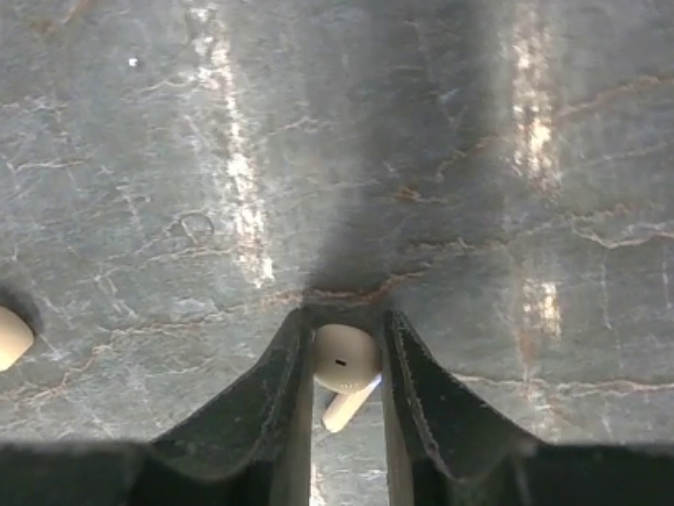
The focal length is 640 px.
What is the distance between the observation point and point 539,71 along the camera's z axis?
0.409 feet

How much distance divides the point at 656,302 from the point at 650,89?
0.159ft

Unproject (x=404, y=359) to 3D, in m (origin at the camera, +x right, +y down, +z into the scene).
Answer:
(0.012, 0.018, 0.110)

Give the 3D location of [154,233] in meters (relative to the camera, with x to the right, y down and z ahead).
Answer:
(-0.043, -0.005, 0.151)

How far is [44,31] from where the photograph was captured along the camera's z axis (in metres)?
0.134

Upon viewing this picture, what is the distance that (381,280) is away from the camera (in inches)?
5.84

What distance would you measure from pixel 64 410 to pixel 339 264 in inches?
3.53

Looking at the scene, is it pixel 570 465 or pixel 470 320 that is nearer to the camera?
pixel 570 465

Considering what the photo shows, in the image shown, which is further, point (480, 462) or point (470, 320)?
point (470, 320)

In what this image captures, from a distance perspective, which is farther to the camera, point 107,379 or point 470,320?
point 107,379

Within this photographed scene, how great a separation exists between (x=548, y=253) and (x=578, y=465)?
11.3 cm

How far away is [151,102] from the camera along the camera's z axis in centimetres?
13.8

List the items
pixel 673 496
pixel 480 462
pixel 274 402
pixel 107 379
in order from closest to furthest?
pixel 673 496 < pixel 480 462 < pixel 274 402 < pixel 107 379

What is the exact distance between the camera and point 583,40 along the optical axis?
12.1 cm

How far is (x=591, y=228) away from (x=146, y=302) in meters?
0.106

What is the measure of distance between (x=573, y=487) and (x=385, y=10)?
4.30 inches

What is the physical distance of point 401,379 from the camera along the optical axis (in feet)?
0.337

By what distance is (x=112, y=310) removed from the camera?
0.529ft

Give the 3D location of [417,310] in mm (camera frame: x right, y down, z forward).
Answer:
(19, 13, 150)

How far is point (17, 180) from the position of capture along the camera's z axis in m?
0.150

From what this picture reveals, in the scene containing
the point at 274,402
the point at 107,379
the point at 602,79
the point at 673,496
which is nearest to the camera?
the point at 673,496

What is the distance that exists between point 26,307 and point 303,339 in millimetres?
81

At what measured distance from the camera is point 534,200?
0.136 metres
